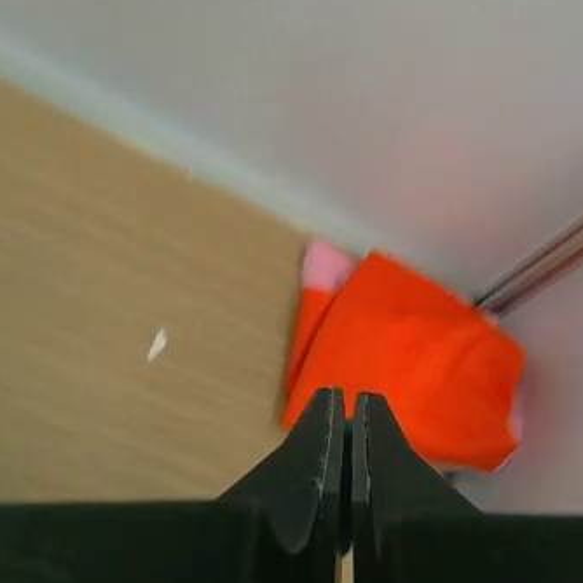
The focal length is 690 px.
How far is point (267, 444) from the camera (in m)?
0.603
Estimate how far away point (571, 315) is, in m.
0.680
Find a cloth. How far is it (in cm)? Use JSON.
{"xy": [381, 330], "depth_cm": 63.1}
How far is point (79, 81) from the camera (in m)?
0.660
